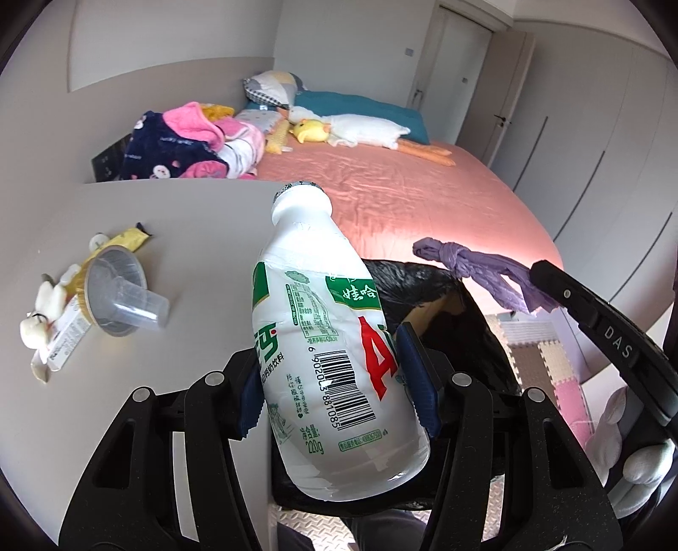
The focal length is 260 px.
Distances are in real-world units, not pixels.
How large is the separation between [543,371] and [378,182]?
142.0 centimetres

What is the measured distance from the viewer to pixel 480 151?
2386 millimetres

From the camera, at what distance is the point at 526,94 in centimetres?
167.1

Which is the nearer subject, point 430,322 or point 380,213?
point 430,322

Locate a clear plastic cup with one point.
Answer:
(123, 296)

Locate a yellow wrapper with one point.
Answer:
(127, 241)

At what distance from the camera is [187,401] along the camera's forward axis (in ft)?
0.198

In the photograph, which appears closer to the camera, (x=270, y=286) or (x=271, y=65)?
(x=270, y=286)

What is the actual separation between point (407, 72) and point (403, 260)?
2.585 metres

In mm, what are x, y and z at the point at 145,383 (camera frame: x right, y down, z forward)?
(-165, 97, 160)

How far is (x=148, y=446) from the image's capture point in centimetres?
4.2

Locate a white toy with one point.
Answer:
(36, 331)

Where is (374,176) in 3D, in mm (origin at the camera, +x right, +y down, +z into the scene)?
(162, -440, 1172)

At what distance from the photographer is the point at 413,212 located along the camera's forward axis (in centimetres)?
100.3

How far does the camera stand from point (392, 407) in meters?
0.081

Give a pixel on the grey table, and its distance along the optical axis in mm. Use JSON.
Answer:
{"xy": [191, 229], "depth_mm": 298}

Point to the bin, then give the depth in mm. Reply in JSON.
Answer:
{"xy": [424, 284], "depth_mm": 468}

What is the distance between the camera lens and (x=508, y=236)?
104.1 cm

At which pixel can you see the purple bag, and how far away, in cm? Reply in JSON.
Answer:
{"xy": [479, 271], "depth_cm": 19.7}

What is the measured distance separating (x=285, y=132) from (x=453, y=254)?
143.0 centimetres

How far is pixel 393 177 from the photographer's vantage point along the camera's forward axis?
3.930 ft

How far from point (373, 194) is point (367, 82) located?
2166 mm

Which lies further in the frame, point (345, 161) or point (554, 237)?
point (554, 237)
